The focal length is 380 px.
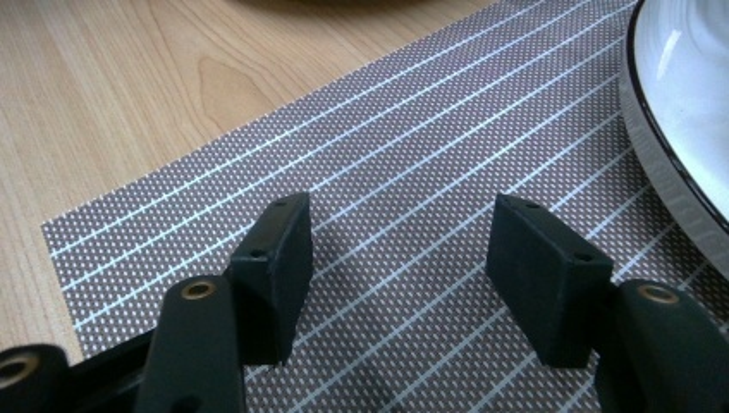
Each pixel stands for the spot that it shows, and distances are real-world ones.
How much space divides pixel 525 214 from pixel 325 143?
7.4cm

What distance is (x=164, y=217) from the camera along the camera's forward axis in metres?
0.12

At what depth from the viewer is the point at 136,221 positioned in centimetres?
11.6

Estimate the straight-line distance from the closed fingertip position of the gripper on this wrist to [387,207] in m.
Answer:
0.008

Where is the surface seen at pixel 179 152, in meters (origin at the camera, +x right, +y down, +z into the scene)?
(-0.064, -0.019, 0.130)

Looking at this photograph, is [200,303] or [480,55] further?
[480,55]

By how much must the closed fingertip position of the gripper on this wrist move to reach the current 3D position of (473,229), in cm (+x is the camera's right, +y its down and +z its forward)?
(2.5, 0.1, 0.1)

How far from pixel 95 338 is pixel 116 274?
0.059ft

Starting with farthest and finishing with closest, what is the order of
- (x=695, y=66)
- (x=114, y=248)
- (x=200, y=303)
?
(x=695, y=66) > (x=114, y=248) > (x=200, y=303)

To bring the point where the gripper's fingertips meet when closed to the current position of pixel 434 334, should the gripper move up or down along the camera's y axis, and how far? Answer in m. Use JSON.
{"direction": "down", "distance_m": 0.027}

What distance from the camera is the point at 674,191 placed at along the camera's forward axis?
0.292ft

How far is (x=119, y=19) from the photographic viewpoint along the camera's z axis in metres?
0.17

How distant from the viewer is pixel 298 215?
0.09m

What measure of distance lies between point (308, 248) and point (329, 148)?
4.6 centimetres

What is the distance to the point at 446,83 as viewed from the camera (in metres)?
0.15

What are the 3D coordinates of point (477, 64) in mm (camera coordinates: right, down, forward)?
(46, -57, 151)

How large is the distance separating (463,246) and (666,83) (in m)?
0.10

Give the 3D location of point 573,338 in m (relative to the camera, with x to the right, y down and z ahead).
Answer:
(0.038, 0.024, 0.067)

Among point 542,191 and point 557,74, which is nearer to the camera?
point 542,191

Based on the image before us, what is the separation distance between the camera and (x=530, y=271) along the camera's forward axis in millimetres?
75

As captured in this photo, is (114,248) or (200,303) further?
(114,248)

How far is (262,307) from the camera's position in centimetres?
6.8

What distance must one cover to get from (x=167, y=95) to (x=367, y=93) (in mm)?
77

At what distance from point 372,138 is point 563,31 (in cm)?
10.4

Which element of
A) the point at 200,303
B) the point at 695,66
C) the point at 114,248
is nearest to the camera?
the point at 200,303

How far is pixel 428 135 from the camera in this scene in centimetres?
13.3

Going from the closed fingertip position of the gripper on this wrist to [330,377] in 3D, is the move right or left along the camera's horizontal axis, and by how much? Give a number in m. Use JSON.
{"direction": "left", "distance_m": 0.017}
